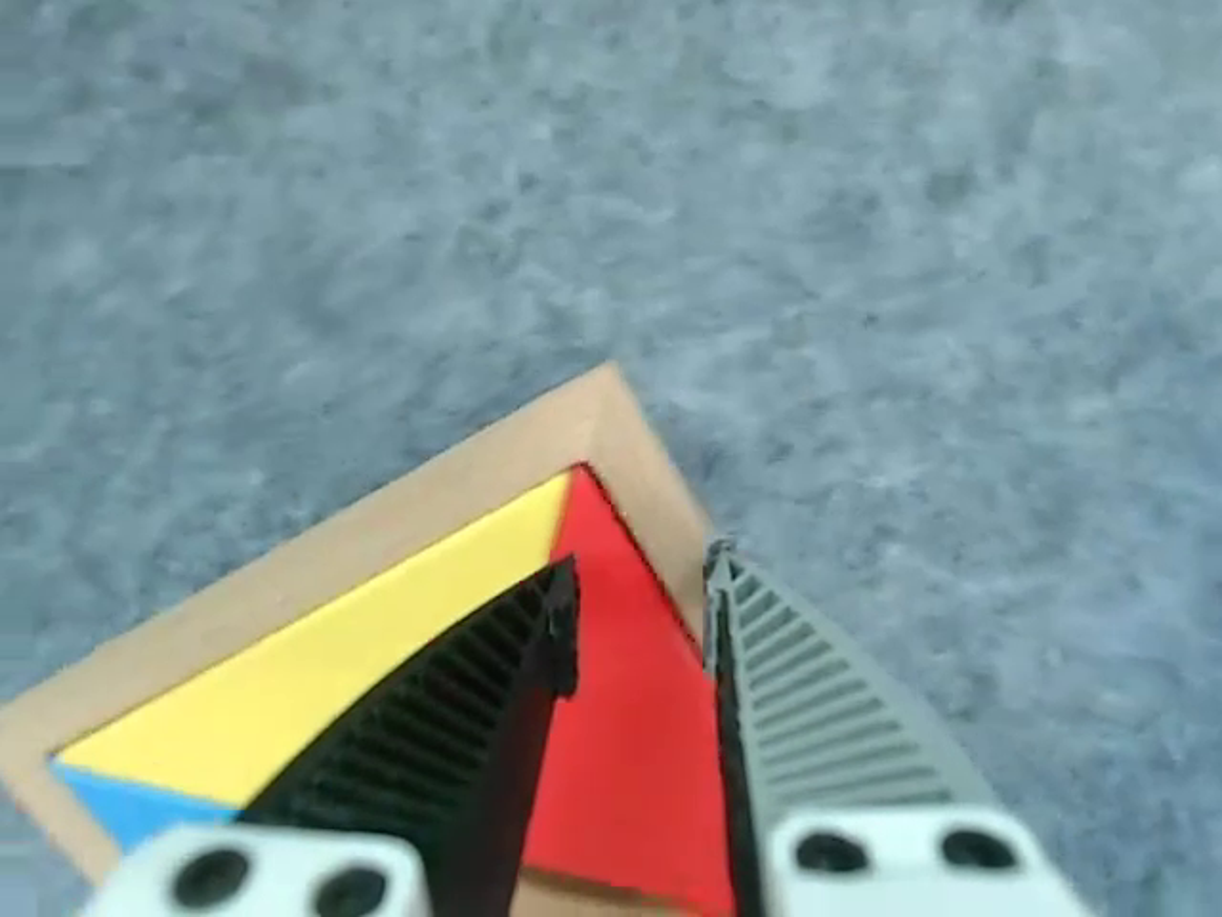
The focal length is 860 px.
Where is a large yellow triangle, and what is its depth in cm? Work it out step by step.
Position in the image: (210, 740)
Opposite edges: (143, 783), (549, 557)
Size in pixels = sqrt((549 - 143)^2 + (783 - 557)^2) = 465 px
Actual size ≈ 7.5 cm
Depth = focal length * actual size / size in pixels = 860 * 7.5 / 465 = 13.9 cm
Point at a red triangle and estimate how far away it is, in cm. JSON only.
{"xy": [631, 816], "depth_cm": 13.9}
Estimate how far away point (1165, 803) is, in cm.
15.0
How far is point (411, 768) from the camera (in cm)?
8.8
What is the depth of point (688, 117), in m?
0.119
